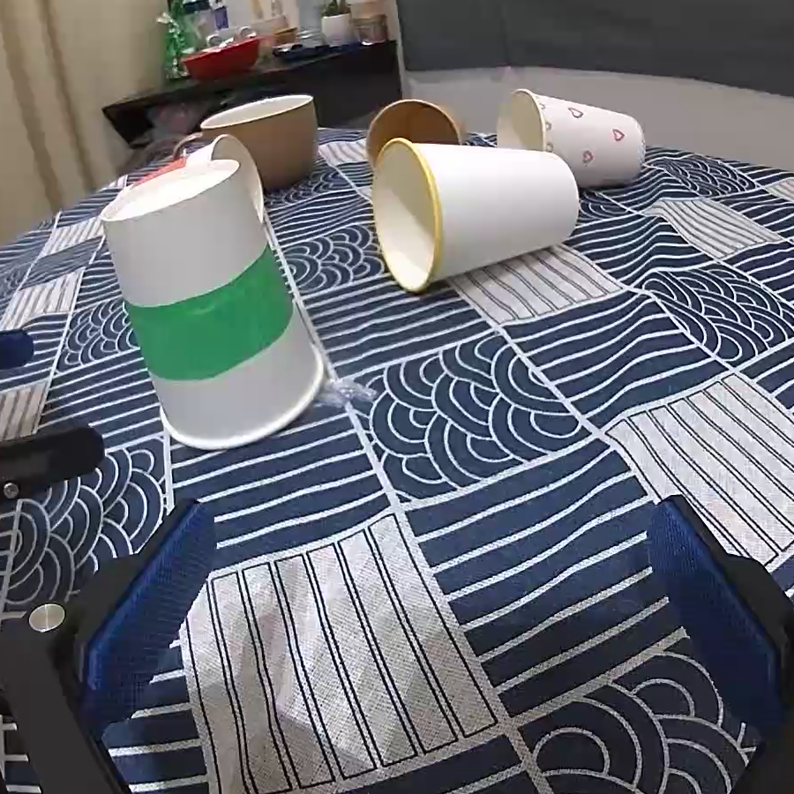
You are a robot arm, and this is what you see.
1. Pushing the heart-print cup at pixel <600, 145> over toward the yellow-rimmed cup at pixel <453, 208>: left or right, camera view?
left
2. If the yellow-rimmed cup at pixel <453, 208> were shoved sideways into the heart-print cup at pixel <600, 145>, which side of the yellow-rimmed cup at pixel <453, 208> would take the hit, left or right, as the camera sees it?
right
